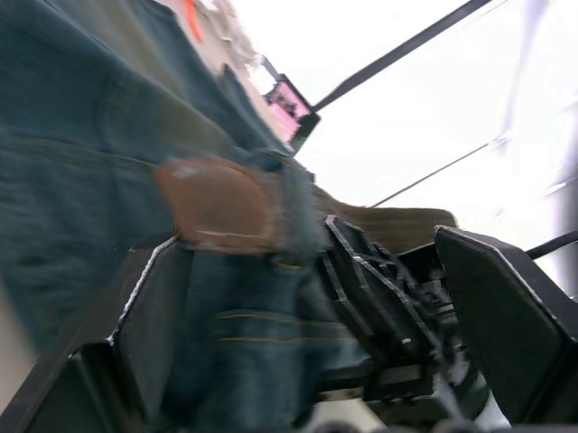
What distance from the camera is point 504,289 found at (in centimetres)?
7.1

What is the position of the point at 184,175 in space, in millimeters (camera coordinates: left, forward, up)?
(27, 94, 10)

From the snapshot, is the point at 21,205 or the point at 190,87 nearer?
the point at 21,205

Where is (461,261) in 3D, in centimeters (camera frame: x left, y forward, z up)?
(-4.3, 8.8, -1.2)

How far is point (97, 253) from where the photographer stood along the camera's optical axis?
12.6 centimetres

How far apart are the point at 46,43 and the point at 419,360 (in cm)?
21.2

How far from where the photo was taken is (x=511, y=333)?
0.225 ft

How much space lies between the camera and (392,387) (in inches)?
6.18

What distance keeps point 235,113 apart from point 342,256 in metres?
0.278

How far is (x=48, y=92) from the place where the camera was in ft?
0.475

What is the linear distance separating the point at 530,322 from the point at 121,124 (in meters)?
0.182

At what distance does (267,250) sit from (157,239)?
0.102 ft

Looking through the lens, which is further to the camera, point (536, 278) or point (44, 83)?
point (44, 83)

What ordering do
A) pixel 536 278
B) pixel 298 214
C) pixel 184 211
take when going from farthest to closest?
pixel 298 214 → pixel 184 211 → pixel 536 278

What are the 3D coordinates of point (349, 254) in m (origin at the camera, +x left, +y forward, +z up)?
(-0.024, 0.138, -0.016)

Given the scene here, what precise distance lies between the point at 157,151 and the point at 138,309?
5.91 inches

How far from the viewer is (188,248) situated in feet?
0.290

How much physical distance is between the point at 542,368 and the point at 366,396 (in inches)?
4.62

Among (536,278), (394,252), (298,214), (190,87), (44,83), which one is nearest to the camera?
(536,278)

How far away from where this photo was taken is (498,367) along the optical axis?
2.86 inches

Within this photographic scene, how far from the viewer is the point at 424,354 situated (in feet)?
0.499

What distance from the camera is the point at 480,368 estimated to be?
0.261ft
